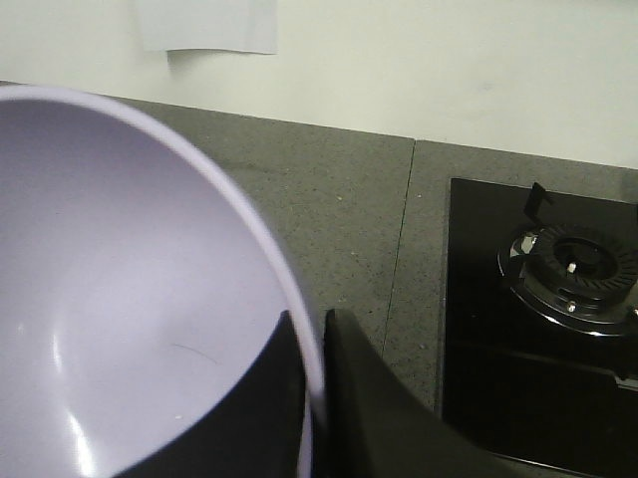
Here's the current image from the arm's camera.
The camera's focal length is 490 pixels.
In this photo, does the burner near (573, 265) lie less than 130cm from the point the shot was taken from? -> Yes.
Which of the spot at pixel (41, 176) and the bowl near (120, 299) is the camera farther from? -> The bowl near (120, 299).
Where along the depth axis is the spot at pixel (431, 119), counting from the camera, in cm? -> ~78.7cm.
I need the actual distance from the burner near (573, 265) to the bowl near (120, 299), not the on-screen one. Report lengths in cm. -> ~51.9cm.
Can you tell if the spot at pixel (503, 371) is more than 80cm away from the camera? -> No.
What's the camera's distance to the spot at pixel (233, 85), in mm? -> ~829mm.
